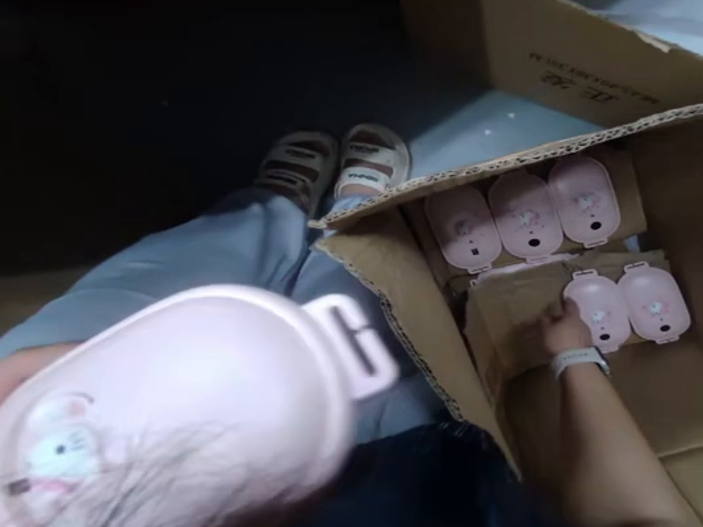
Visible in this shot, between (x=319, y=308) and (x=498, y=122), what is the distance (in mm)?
642

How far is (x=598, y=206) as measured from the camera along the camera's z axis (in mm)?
534

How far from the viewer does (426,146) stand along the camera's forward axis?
0.68 m

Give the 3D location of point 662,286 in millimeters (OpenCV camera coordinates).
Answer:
(496, 51, 558)

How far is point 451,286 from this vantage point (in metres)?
0.70

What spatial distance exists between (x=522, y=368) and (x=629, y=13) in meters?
0.74

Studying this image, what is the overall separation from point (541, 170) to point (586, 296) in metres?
0.29

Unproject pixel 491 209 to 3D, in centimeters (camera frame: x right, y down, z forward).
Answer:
(20.4, -10.6, 58.1)

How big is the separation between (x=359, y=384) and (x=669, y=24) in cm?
78.2

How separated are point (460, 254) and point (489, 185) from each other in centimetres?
14.2

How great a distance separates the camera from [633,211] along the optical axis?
0.56 metres

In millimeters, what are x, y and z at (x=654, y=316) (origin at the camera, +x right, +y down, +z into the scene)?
(488, 118, 569)

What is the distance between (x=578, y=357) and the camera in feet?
1.35

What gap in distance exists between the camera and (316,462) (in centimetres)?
11.9

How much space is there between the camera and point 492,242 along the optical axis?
59.7 cm

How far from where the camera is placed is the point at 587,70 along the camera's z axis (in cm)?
39.4

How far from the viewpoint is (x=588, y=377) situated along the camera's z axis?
39.2cm
